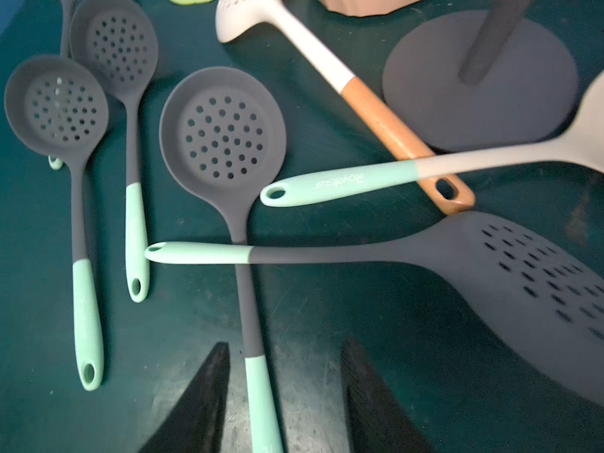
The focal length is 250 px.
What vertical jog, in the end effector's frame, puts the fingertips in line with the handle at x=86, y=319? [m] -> down 0.090 metres
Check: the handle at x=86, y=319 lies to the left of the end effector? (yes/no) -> yes
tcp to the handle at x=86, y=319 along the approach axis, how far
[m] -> 0.095 metres
